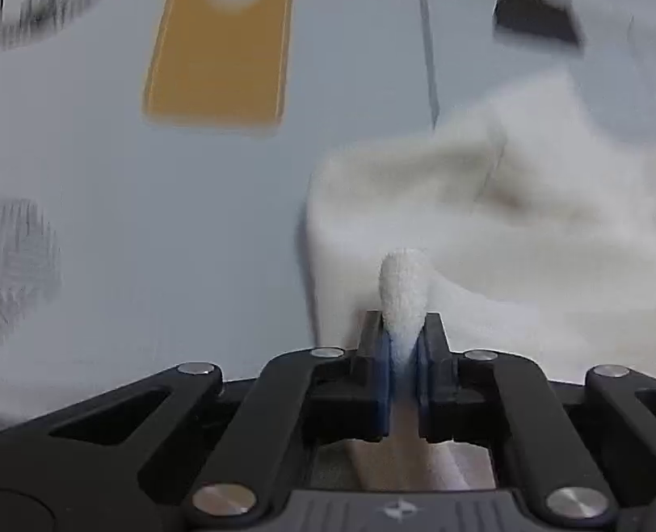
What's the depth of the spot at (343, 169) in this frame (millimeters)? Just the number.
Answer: 202
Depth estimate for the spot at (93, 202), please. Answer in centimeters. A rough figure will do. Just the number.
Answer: 21
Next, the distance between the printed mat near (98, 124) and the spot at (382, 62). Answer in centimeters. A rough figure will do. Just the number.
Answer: 13
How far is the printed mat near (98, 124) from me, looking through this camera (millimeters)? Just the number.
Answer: 224
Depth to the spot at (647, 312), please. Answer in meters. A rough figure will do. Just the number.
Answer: 0.20
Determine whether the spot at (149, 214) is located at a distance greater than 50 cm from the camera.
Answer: No.
